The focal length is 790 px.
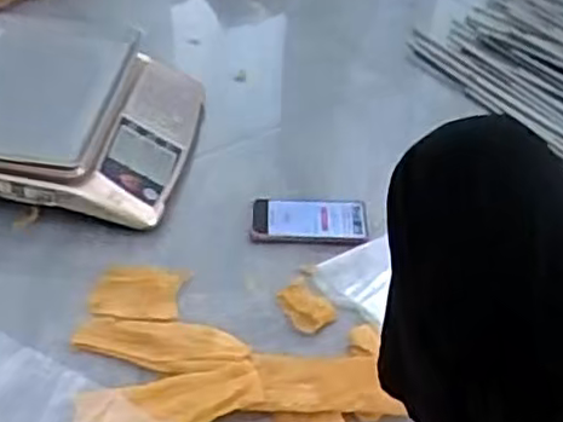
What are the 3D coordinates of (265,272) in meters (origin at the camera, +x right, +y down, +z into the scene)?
(-0.020, 0.080, 1.021)

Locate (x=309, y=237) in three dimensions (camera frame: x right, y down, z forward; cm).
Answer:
(3.8, 3.6, 107.0)

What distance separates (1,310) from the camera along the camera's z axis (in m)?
1.077

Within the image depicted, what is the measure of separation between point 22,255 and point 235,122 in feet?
1.333

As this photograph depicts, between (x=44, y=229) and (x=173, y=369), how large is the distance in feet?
0.978

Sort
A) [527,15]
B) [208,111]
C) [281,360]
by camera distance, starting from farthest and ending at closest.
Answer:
1. [527,15]
2. [208,111]
3. [281,360]

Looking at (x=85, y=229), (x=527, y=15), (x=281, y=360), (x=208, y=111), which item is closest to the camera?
(x=281, y=360)

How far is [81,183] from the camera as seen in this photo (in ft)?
3.384

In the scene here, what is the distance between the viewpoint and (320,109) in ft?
4.522

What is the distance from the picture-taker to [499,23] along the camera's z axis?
56.37 inches

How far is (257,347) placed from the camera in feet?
3.030

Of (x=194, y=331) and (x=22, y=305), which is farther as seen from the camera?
(x=22, y=305)

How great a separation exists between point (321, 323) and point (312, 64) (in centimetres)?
60.8

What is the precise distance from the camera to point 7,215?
1065 millimetres

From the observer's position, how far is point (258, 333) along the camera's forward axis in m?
0.948

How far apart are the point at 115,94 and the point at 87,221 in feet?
0.714

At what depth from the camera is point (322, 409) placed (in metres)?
0.847

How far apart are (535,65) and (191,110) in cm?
60.4

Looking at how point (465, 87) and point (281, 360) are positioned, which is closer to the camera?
point (281, 360)

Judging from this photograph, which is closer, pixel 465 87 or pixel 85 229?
pixel 85 229

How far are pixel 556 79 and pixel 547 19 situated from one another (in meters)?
0.156

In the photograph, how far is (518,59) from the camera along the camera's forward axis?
1364mm

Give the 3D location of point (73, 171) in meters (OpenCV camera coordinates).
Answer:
(-0.269, -0.051, 1.029)
